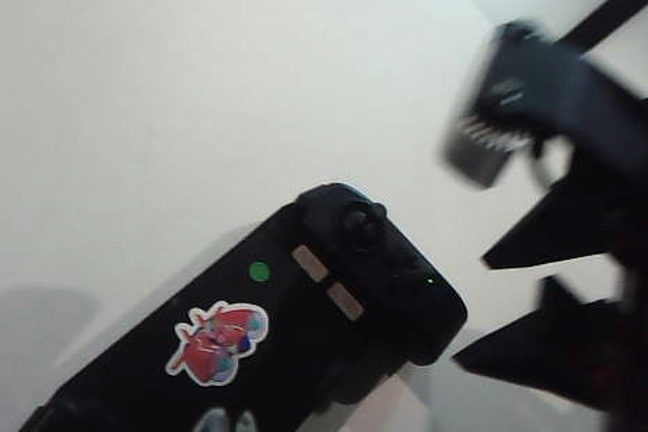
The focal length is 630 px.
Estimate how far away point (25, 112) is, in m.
0.33
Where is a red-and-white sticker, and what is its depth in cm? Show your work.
Pixel: (224, 333)
Edges: (208, 385), (227, 303)
Size in the image = √((227 − 208)² + (385 − 303)²) = 84 px
True size ≈ 3.7 cm
Depth = focal length × true size / size in the image = 630 × 3.7 / 84 = 27.8 cm
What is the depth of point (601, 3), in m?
1.21
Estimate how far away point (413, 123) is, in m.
0.43
